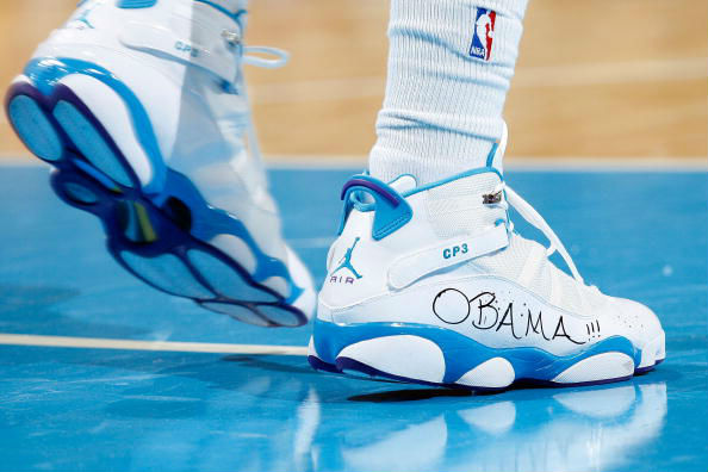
How long is the shoe sole at pixel (469,359) at its longest point? Measure in m. Reply in plain English.
Around 0.30 m long.
how long the blue shoe sole at pixel (463,355) in real life
Measure in m. Reply in plain English.
It comes to about 0.30 m.
The rubber outsole at pixel (513,382), length end to end? Measure in m. Reply in plain English.
I make the rubber outsole at pixel (513,382) about 0.30 m.
